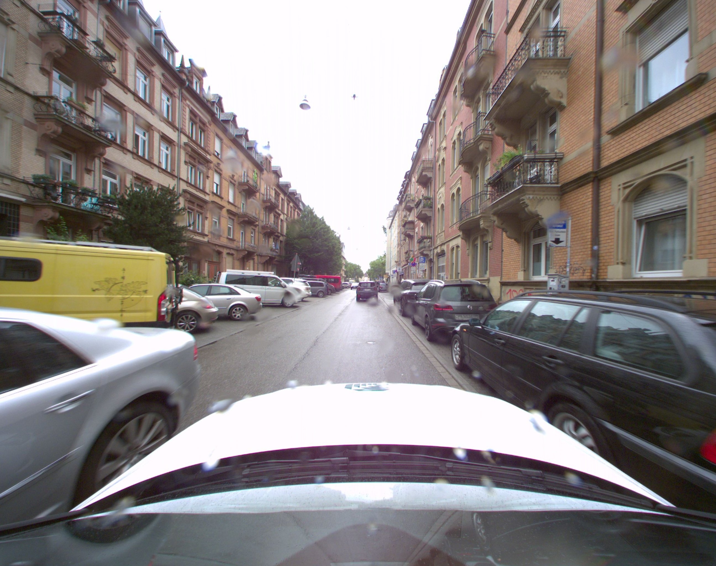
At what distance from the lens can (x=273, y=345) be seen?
6.64 m

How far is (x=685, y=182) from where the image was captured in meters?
4.77

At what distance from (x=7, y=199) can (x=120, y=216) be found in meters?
5.19

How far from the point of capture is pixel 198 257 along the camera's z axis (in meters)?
23.2

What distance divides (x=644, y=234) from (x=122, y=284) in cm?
1089

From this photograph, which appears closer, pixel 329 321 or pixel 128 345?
pixel 128 345

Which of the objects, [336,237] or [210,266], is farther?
[336,237]

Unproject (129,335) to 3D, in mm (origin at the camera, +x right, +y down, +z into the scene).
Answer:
(-1769, 400, 2027)

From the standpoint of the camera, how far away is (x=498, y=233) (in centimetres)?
1128

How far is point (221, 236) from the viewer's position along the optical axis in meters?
26.2

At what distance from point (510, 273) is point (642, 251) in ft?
14.2

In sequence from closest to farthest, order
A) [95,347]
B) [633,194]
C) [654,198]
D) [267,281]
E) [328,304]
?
[95,347] < [654,198] < [633,194] < [267,281] < [328,304]

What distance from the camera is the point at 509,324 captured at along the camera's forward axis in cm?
317

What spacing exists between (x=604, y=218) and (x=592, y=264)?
1.10 meters

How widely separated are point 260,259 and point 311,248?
7829 mm

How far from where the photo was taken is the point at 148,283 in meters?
5.04

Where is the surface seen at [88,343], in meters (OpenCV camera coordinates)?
(-1.79, 0.40, 1.74)

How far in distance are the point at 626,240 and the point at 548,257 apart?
2.47m

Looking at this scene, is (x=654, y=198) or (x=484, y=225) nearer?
(x=654, y=198)

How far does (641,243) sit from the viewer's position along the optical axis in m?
6.10

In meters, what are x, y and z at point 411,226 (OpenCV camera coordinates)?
(5.98, -6.77, 33.30)

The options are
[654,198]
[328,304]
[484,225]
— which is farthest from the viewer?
[328,304]

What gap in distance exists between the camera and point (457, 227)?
1459 centimetres
